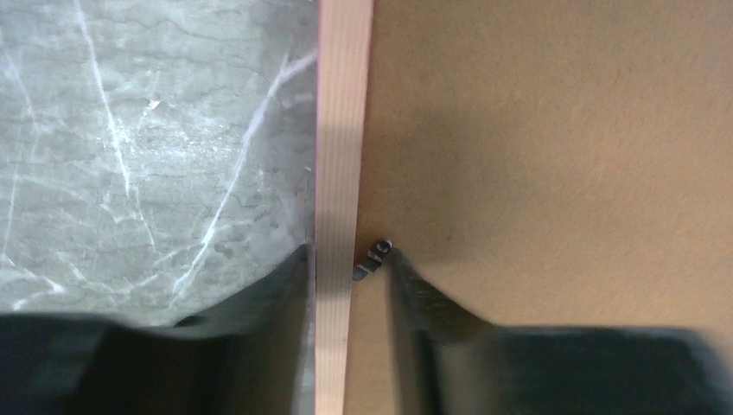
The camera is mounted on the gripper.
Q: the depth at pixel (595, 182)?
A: 14.9 centimetres
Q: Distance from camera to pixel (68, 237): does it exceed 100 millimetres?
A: Yes
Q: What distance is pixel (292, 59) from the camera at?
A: 12.2 centimetres
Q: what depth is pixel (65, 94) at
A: 11.8 centimetres
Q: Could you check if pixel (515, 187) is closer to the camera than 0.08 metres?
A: No
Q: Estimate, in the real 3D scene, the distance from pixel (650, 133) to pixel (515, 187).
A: 5.4 centimetres
